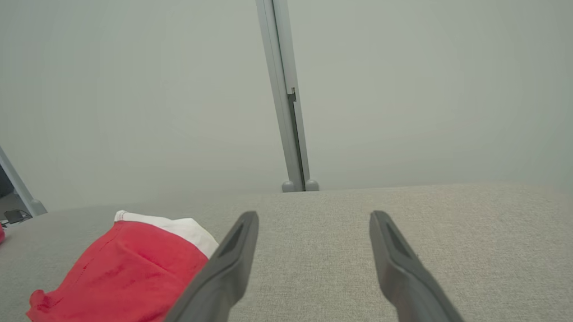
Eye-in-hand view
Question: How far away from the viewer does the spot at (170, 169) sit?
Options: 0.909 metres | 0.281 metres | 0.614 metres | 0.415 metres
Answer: 0.909 metres

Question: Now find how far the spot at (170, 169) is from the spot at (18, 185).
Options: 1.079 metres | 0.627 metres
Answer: 0.627 metres

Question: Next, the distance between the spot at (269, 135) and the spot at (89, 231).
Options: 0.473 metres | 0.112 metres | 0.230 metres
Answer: 0.473 metres

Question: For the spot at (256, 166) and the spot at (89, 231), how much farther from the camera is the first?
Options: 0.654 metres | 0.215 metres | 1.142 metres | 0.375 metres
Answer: 0.375 metres

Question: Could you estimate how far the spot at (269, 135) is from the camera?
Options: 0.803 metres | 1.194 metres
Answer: 0.803 metres

